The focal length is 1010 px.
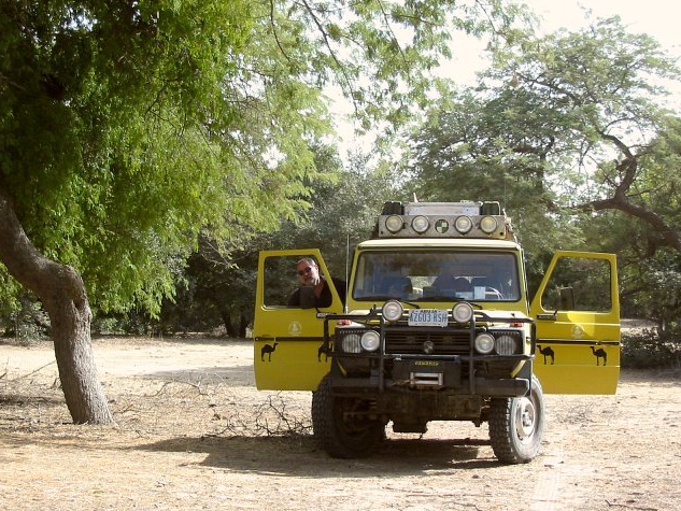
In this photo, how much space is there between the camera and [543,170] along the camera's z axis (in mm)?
22720

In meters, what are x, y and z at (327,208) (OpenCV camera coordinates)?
(-0.46, -1.70, 36.34)

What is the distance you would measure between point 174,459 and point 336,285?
9.04 feet

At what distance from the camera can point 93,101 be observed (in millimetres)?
12208

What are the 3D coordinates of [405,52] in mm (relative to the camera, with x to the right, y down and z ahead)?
(796, -2507, 12444)

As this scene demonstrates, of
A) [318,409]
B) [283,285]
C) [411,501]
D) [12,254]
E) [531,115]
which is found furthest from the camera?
[283,285]

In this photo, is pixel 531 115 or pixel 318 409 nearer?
pixel 318 409

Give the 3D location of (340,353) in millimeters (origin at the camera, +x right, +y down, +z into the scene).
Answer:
(0, 909, 9375)

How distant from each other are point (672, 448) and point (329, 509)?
17.0 feet

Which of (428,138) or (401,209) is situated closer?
(401,209)

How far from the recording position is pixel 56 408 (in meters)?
15.1

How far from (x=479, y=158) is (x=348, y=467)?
1413 centimetres

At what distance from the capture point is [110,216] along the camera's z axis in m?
13.5

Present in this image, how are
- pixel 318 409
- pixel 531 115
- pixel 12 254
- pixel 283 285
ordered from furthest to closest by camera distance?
1. pixel 283 285
2. pixel 531 115
3. pixel 12 254
4. pixel 318 409

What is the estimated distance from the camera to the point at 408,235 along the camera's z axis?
10.9 m

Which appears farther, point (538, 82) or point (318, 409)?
point (538, 82)

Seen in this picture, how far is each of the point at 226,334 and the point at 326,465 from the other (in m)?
32.1

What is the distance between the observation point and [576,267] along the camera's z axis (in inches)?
989

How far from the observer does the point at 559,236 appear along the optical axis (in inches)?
910

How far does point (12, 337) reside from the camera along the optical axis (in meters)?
32.8

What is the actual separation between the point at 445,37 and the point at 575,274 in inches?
545

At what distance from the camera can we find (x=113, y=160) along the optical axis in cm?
1288

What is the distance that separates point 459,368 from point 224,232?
7.51 meters
